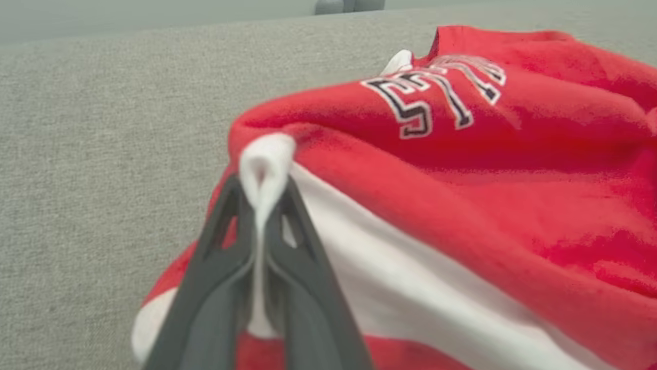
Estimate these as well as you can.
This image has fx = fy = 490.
From the viewpoint of this photo, the spot at pixel (170, 154) is 0.234 m away.
The camera is separated from the spot at pixel (173, 48) by 0.314 m.
As far as I can tell, the spot at pixel (117, 217) is 0.204 m from the camera.
The estimated depth of the spot at pixel (408, 43) from the camera is 0.343 m.
Along the camera's viewing axis, the spot at pixel (90, 111) is 0.251 m out.
From where the picture was taken, the spot at pixel (166, 169) is about 0.227 m away.
